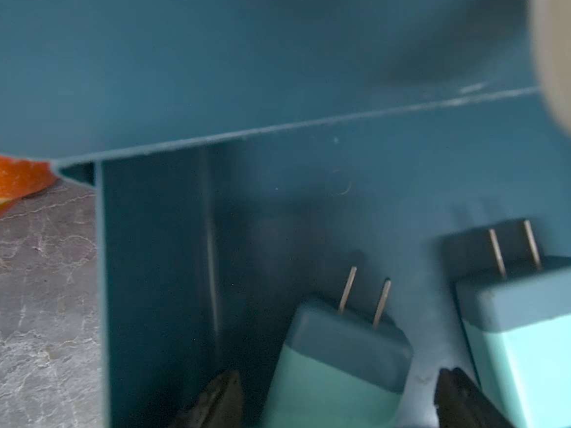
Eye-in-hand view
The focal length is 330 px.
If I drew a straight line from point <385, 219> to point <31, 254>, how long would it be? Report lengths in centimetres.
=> 24.0
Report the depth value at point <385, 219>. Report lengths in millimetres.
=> 132
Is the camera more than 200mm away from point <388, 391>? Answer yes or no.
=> No
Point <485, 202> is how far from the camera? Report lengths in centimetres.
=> 12.5
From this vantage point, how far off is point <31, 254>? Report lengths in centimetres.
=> 25.1
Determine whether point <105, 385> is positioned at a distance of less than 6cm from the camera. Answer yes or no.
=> No
